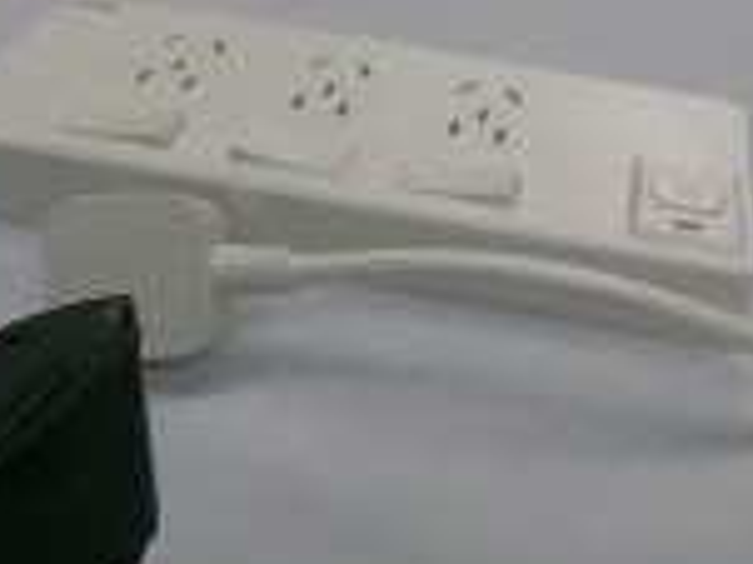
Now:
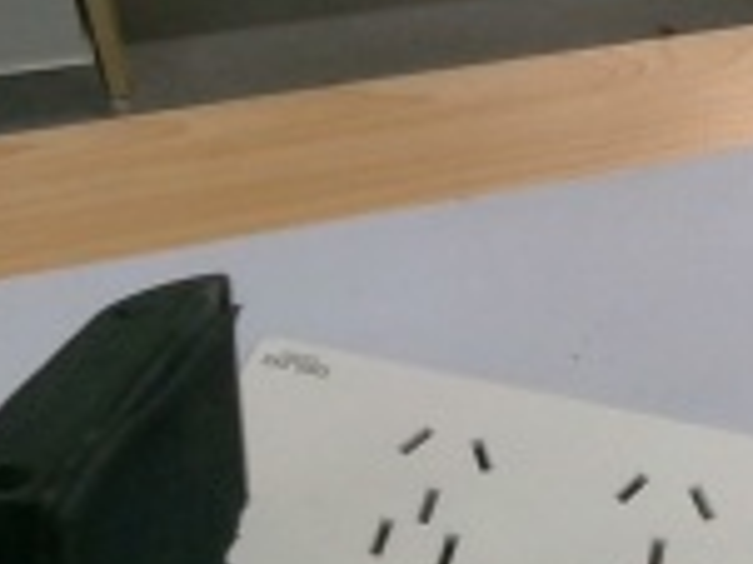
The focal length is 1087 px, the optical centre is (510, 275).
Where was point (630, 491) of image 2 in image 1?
[318, 64]
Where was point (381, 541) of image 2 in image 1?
[144, 76]
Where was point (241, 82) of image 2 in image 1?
hidden
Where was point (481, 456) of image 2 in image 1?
[219, 46]
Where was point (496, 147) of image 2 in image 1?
out of view
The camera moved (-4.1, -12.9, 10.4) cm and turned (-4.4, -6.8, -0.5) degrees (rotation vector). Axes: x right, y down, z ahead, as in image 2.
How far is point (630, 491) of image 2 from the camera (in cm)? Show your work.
Match in image 1: (318, 64)
Lens distortion: small
Corrected for the turn = (318, 64) rotated by (4.4, 6.8, 0.5) degrees = (449, -22)
Parallax in y = -22 - 491 = -513 px
Pixels from centre = -22 - 275 = -297 px
Depth = (focal length × move down - pixels from centre × move ahead) / parallax = (1087 × (-12.9) - (-297) × 10.4) / (-513) = (-14022.3 - (-3088.8)) / (-513) = -10933.5 / (-513) = 21.3 cm
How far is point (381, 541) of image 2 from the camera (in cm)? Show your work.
Match in image 1: (144, 76)
Lens distortion: small
Corrected for the turn = (144, 76) rotated by (4.4, 6.8, 0.5) degrees = (280, -6)
Parallax in y = -6 - 541 = -547 px
Pixels from centre = -6 - 275 = -281 px
Depth = (focal length × move down - pixels from centre × move ahead) / parallax = (1087 × (-12.9) - (-281) × 10.4) / (-547) = (-14022.3 - (-2922.4)) / (-547) = -11099.9 / (-547) = 20.3 cm
